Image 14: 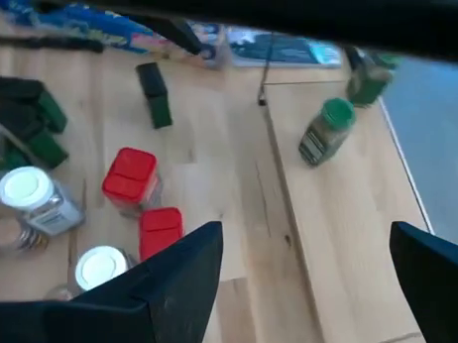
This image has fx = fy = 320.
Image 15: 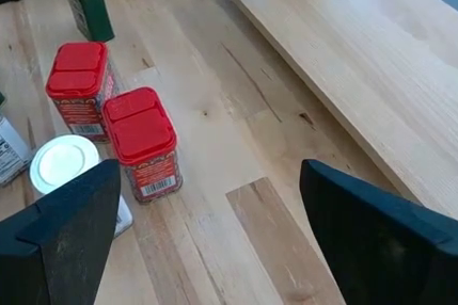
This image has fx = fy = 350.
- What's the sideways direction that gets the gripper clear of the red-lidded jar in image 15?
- Right
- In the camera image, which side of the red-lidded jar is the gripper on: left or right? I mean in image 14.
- Right
